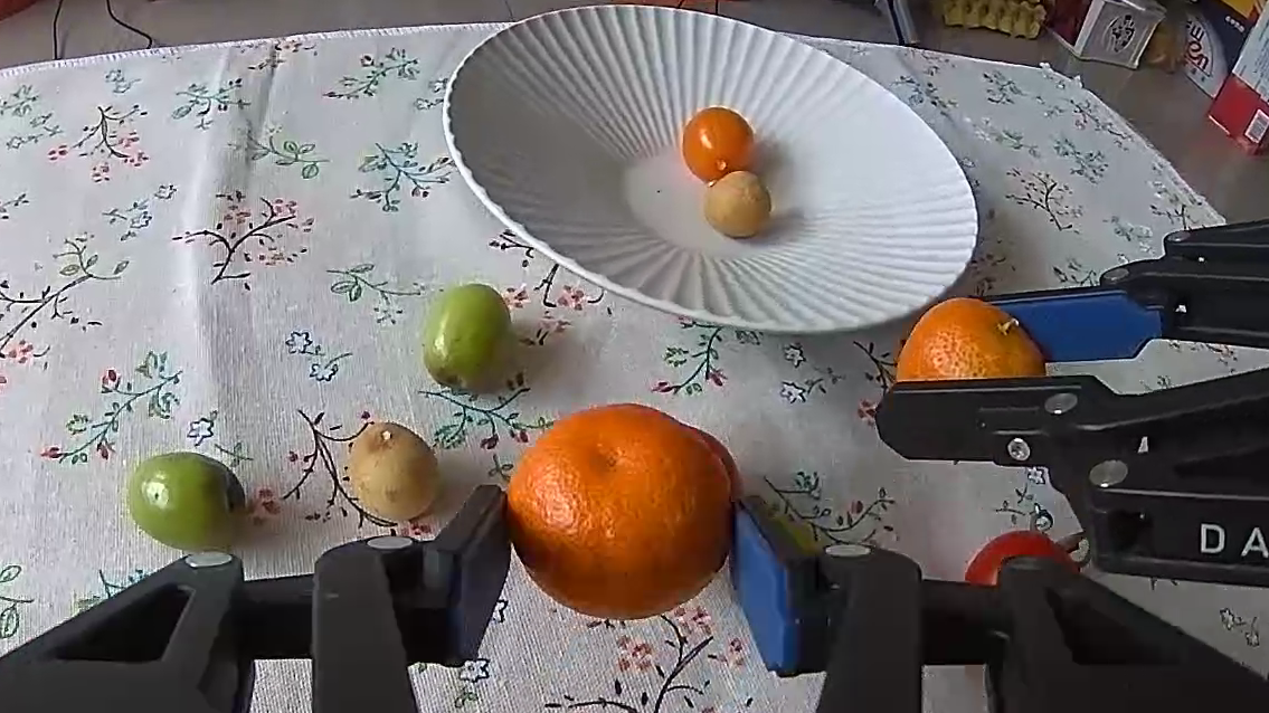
A crop window starts centred on the image; to move it farther from the tan fruit located at (x=391, y=463), should it slide right or left?
right
If this photo were flipped left-to-right, on which side would the tan fruit located at (x=391, y=463) appear, left or right?
right
